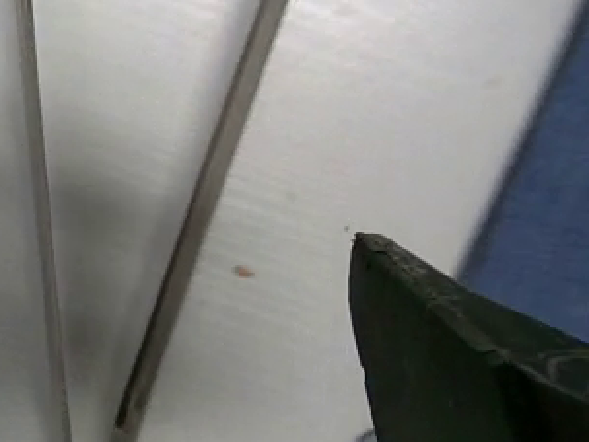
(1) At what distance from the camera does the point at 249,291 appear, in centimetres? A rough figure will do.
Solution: approximately 25cm
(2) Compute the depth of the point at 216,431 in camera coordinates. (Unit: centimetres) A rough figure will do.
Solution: approximately 26cm
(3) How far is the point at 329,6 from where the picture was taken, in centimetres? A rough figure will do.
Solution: approximately 24cm
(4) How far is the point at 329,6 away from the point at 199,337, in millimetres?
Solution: approximately 114mm
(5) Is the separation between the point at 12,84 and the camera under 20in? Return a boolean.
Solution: true
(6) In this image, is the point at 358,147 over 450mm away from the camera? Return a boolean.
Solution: false
